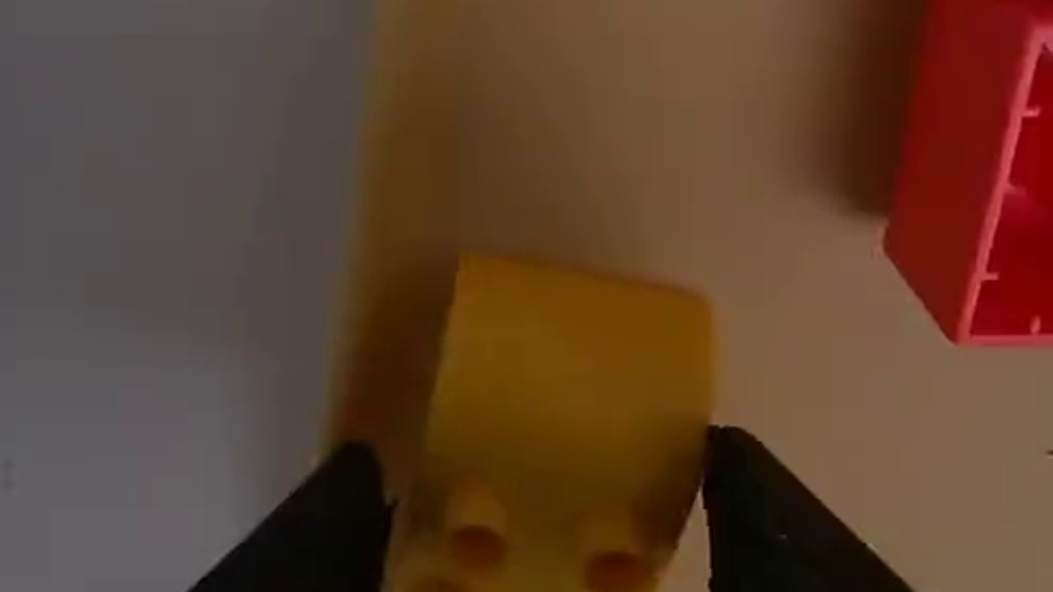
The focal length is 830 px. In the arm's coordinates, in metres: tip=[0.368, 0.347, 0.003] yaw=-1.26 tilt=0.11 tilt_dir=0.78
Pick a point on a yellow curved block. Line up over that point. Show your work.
Yellow curved block: at (542, 514)
Spot straight below the gripper: (549, 478)
Error right in the image ≈ 0.000 m
Error up in the image ≈ 0.002 m
Image right, in the arm's axes = (cos(yaw), sin(yaw)) = (cos(-1.26), sin(-1.26)) = (0.306, -0.952)
Image up, in the arm's axes = (-sin(yaw), cos(yaw)) = (0.952, 0.306)
Move = error right × image right + error up × image up = 0.000 × (0.306, -0.952) + 0.002 × (0.952, 0.306) = (0.002, 0.001) m
New position = tip + move = (0.368, 0.347) + (0.002, 0.001) = (0.370, 0.348) m
Length of the move = √(0.002² + 0.001²) = 0.002 m
Lined up already (within 0.02 m)? 0.002 < 0.02, so yes
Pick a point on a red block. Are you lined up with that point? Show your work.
Red block: at (1047, 217)
Spot straight below the gripper: (549, 478)
Error right in the image ≈ 0.051 m
Error up in the image ≈ 0.033 m
Image right, in the arm's axes = (cos(yaw), sin(yaw)) = (cos(-1.26), sin(-1.26)) = (0.306, -0.952)
Image up, in the arm's axes = (-sin(yaw), cos(yaw)) = (0.952, 0.306)
Move = error right × image right + error up × image up = 0.051 × (0.306, -0.952) + 0.033 × (0.952, 0.306) = (0.047, -0.038) m
New position = tip + move = (0.368, 0.347) + (0.047, -0.038) = (0.415, 0.309) m
Length of the move = √(0.047² + (-0.038)²) = 0.060 m
Lined up (within 0.02 m)? 0.060 ≥ 0.02, so no
